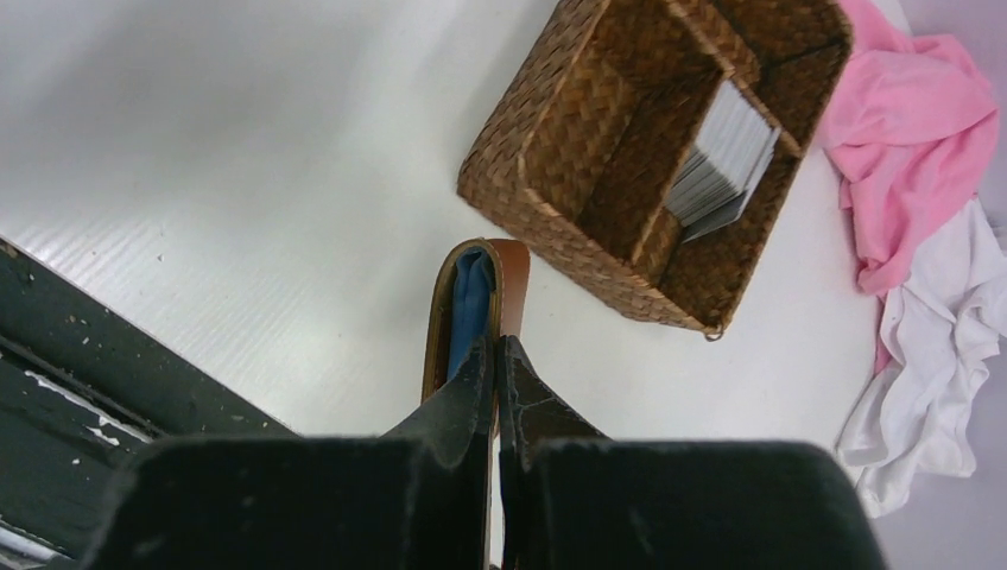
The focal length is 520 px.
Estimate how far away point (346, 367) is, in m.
0.30
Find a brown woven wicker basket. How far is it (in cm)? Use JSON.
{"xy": [578, 153], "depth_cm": 36.8}
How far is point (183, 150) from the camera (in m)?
0.26
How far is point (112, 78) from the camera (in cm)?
24.4
